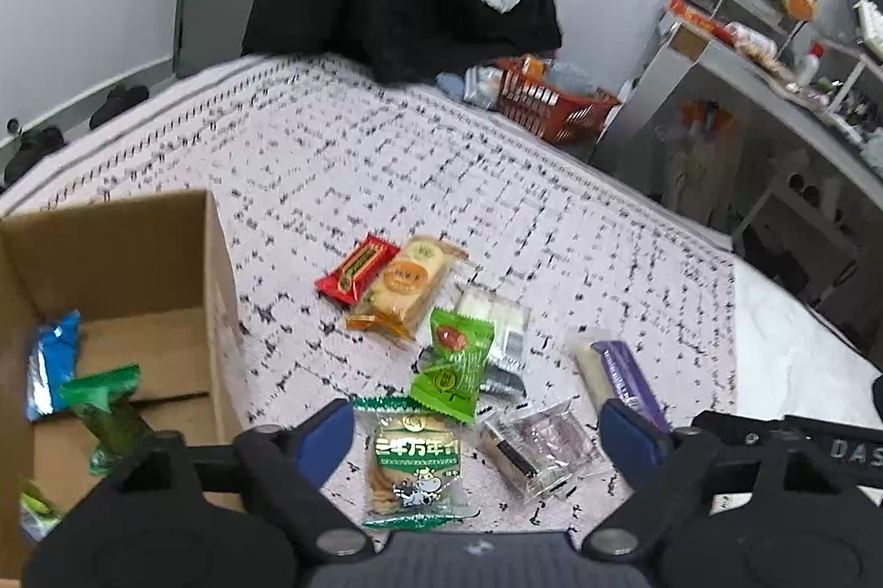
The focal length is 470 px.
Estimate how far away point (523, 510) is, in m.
0.25
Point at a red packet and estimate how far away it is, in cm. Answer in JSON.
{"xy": [345, 285], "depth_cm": 31.9}
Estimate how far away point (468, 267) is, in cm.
38.2
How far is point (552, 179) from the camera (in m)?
0.51
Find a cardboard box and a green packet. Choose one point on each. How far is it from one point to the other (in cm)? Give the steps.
Cardboard box: at (144, 269), depth ≈ 23.1 cm
Green packet: at (446, 387), depth ≈ 26.8 cm
Difference in the image plane ≈ 19.8 cm
Depth difference = 26.8 - 23.1 = 3.7 cm
Distance = sqrt(difference in the image plane^2 + depth difference^2) = sqrt(19.8^2 + 3.7^2) = 20.1 cm
